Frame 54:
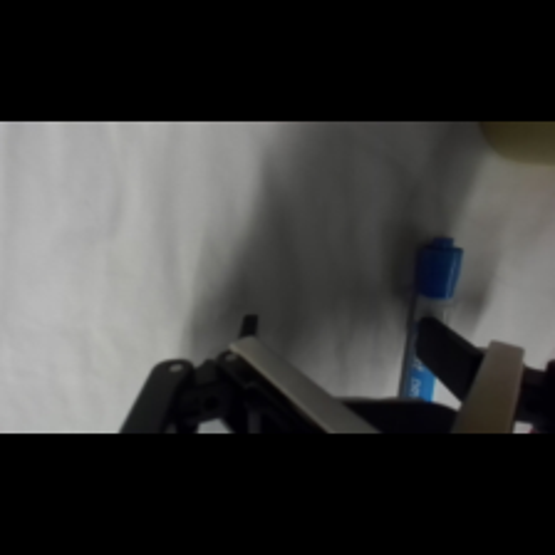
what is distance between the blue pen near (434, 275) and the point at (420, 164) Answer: approx. 2.2 in
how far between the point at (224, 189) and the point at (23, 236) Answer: approx. 4.3 in
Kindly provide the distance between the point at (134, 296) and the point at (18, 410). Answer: approx. 4.4 in
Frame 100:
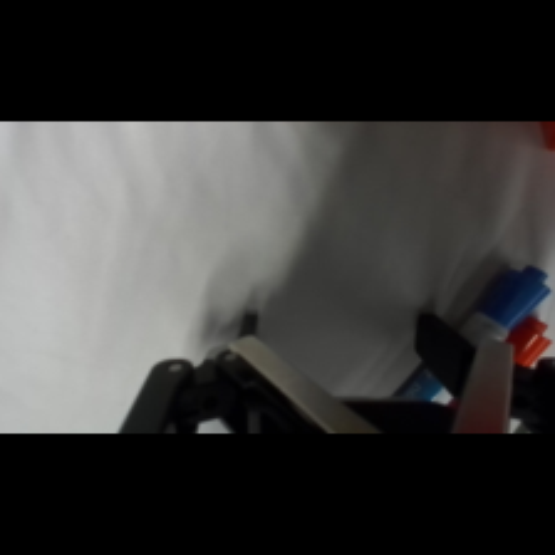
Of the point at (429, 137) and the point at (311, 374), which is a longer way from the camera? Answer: the point at (311, 374)
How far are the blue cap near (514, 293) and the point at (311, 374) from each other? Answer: approx. 4.2 in
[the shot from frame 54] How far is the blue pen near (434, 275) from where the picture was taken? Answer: approx. 5.8 in
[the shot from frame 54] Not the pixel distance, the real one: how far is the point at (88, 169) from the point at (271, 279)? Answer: approx. 4.2 in
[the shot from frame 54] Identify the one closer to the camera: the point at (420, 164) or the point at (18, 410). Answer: the point at (420, 164)
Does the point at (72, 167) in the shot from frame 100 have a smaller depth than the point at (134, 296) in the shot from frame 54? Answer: yes
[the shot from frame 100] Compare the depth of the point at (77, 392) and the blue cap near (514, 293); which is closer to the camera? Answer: the blue cap near (514, 293)
